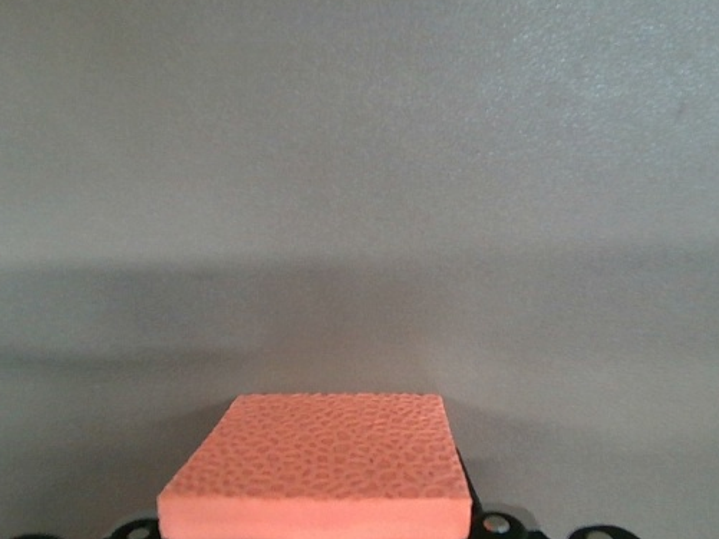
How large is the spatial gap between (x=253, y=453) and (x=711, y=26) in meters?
0.15

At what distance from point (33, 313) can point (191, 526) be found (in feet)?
0.31

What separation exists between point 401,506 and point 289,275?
7.4 centimetres

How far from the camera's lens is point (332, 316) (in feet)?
0.51

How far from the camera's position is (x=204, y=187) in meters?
0.15

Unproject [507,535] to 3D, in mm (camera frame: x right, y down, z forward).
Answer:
(29, 53, 109)

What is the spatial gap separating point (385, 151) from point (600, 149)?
57 mm

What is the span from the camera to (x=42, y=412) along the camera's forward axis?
16.7 cm

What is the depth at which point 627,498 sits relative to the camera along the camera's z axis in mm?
160

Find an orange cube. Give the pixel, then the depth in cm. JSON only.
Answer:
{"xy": [317, 482], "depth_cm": 10.8}

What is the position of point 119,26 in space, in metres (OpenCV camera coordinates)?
(-0.064, -0.065, 0.148)

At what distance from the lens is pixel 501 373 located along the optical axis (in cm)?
15.6

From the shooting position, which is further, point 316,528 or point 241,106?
point 241,106

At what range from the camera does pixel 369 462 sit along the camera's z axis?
117mm

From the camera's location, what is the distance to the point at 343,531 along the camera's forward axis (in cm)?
10.2

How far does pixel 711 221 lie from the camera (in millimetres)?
146

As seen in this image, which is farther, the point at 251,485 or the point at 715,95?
the point at 715,95
